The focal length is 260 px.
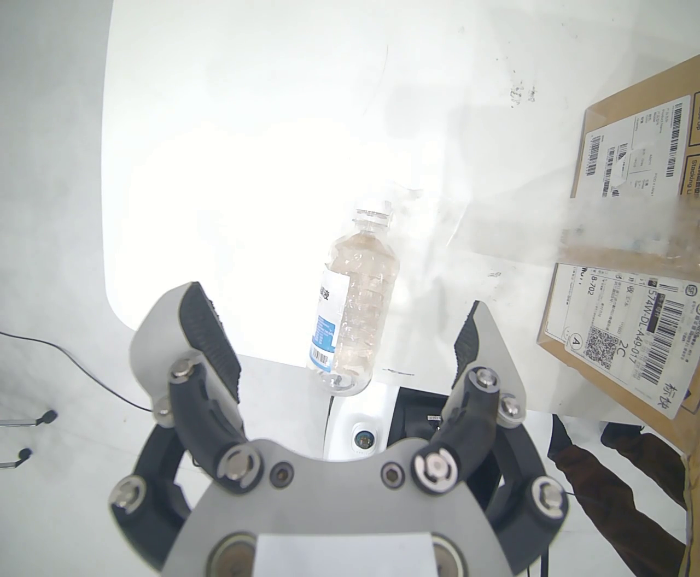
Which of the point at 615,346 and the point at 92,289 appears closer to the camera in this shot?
the point at 615,346

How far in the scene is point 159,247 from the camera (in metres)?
0.287

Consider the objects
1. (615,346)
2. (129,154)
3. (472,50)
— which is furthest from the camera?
(129,154)

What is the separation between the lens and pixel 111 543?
1.320 meters

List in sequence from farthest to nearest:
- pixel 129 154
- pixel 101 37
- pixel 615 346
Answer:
pixel 101 37 > pixel 129 154 > pixel 615 346

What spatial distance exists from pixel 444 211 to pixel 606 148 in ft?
0.460

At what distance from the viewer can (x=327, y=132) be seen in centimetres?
24.4

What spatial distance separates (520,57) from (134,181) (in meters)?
0.397

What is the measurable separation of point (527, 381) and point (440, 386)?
97mm

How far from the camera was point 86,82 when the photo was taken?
80.8cm

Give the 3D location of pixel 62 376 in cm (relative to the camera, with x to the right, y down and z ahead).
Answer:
(-124.5, 38.7, 108.0)

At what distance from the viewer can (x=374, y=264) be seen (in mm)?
198

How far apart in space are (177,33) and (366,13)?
0.597ft

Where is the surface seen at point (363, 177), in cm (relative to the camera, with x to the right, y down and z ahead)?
(2.3, -10.9, 25.1)

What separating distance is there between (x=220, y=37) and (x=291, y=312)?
0.910ft

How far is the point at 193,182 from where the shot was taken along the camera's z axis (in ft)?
0.873

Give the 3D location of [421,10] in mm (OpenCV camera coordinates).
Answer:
(72, -246, 212)

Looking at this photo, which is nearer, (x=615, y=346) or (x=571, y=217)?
(x=615, y=346)

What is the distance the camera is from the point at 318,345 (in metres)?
0.211

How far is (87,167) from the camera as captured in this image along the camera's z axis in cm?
87.7

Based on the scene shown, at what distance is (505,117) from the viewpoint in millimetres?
228

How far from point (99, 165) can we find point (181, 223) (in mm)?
981

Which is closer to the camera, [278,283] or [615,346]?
[615,346]
